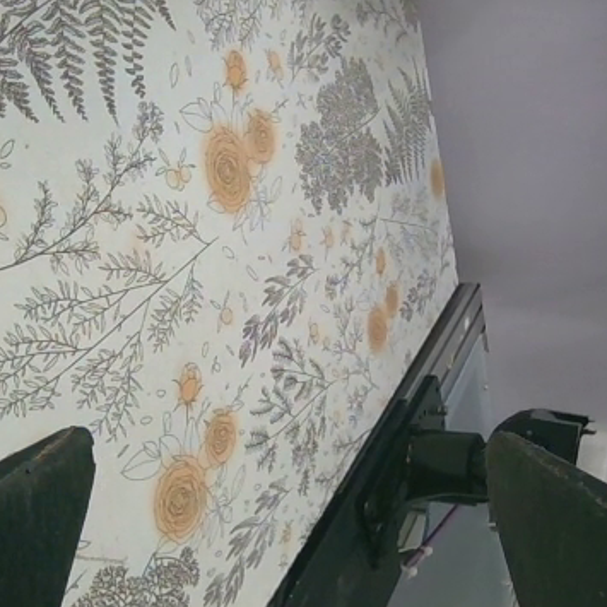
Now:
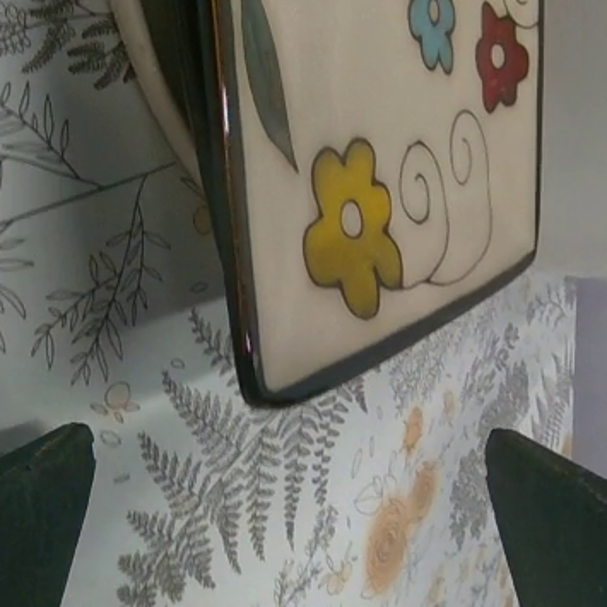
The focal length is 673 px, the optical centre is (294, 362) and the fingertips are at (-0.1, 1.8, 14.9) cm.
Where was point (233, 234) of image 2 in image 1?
out of view
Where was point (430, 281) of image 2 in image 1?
out of view
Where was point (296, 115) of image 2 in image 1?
out of view
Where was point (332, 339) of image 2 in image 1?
out of view
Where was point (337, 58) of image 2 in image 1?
out of view
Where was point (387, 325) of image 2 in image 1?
out of view
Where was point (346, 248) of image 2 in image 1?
out of view
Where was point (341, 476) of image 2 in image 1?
[158, 79]
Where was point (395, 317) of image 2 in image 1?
out of view
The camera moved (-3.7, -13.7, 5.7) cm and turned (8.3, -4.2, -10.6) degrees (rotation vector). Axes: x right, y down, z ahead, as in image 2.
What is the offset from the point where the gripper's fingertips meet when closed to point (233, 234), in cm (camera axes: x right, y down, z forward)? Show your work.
In image 1: out of view, so can't triangulate
Depth ≈ 12.9 cm
Right of the camera = (x − centre x) × depth / focal length = (233 − 294) × 12.9 / 673 = -1.2 cm
Down from the camera = (y − centre y) × depth / focal length = (234 − 362) × 12.9 / 673 = -2.5 cm
From the fingertips = (right, down, depth) − fingertips = (-1.2, -2.5, 12.9) − (-0.1, 1.8, 14.9) = (-1.1, -4.3, -2.0) cm
Would the fingertips close on that exact spot? no
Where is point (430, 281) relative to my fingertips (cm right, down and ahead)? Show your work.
In image 1: out of view, so can't triangulate
Depth ≈ 21.0 cm
Right of the camera = (x − centre x) × depth / focal length = (430 − 294) × 21.0 / 673 = 4.2 cm
Down from the camera = (y − centre y) × depth / focal length = (281 − 362) × 21.0 / 673 = -2.5 cm
From the fingertips = (right, down, depth) − fingertips = (4.2, -2.5, 21.0) − (-0.1, 1.8, 14.9) = (4.3, -4.3, 6.1) cm
Would the fingertips close on that exact spot? no
